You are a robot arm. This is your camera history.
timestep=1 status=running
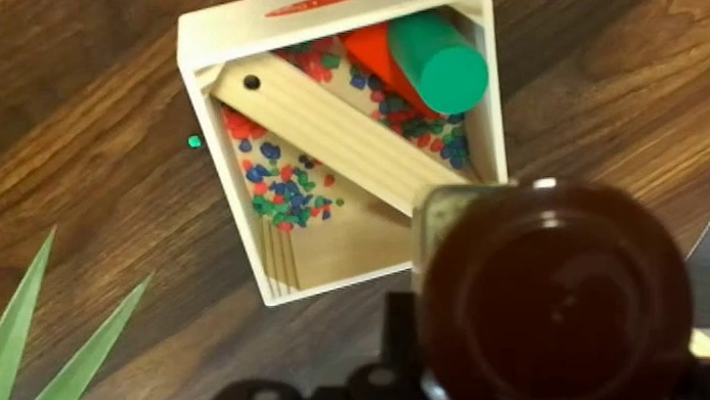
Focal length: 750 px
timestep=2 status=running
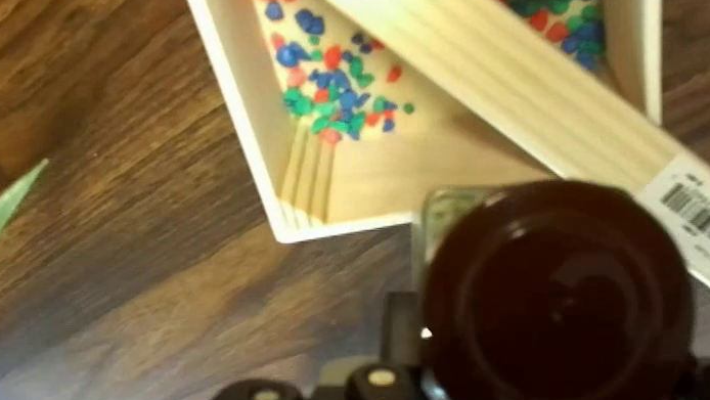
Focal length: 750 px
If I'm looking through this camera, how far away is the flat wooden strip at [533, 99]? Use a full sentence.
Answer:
From the lens, the flat wooden strip at [533, 99] is about 0.220 m away.
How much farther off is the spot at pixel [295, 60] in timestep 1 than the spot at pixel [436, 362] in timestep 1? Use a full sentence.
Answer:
With the spot at pixel [436, 362] in timestep 1 set to zero depth, the spot at pixel [295, 60] in timestep 1 sits at 0.248 m.
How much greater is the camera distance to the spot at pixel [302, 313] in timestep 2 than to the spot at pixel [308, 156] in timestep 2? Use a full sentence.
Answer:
The range offset of the spot at pixel [302, 313] in timestep 2 beyond the spot at pixel [308, 156] in timestep 2 is 0.081 m.
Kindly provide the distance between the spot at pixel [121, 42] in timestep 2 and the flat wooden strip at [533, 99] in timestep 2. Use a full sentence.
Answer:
Measured point to point, the spot at pixel [121, 42] in timestep 2 and the flat wooden strip at [533, 99] in timestep 2 are 0.161 m apart.
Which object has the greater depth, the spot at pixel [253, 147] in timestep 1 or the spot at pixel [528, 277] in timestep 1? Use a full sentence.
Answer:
Between the spot at pixel [253, 147] in timestep 1 and the spot at pixel [528, 277] in timestep 1, the object deeper in the scene is the spot at pixel [253, 147] in timestep 1.
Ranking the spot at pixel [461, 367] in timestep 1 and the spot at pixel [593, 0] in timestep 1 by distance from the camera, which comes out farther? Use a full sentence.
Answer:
From the camera's viewpoint, the farther of the spot at pixel [461, 367] in timestep 1 and the spot at pixel [593, 0] in timestep 1 is the spot at pixel [593, 0] in timestep 1.
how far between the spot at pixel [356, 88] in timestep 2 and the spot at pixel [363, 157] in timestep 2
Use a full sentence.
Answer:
The Euclidean distance from the spot at pixel [356, 88] in timestep 2 to the spot at pixel [363, 157] in timestep 2 measures 0.027 m.
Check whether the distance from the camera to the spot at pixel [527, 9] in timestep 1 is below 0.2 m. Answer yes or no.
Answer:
no
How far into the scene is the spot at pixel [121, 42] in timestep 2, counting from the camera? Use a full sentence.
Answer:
The depth of the spot at pixel [121, 42] in timestep 2 is 0.293 m.
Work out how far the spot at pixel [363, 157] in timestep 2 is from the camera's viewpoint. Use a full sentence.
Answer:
Relative to the camera, the spot at pixel [363, 157] in timestep 2 sits at a depth of 0.296 m.
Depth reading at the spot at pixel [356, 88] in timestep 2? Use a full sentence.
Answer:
Looking through the camera, the spot at pixel [356, 88] in timestep 2 is about 0.296 m away.
